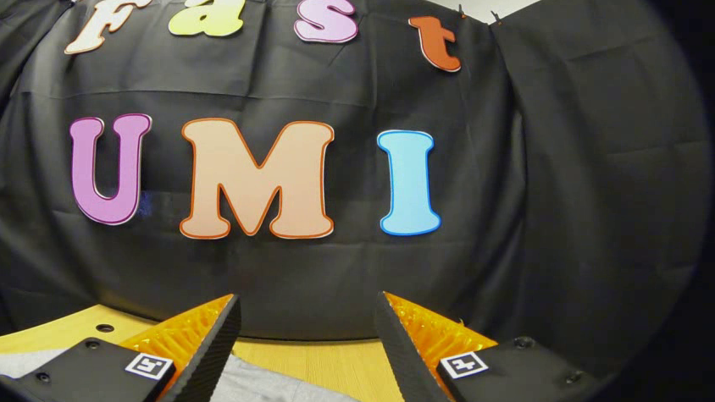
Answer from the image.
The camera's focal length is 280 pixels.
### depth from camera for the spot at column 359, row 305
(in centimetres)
66.5

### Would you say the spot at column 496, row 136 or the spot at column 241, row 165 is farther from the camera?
spot at column 496, row 136

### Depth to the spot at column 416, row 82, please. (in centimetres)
80.0

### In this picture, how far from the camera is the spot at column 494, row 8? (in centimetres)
115.7

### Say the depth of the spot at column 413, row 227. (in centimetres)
72.2

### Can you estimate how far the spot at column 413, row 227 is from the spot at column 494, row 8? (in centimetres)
171.5

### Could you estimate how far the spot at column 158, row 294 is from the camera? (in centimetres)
52.6

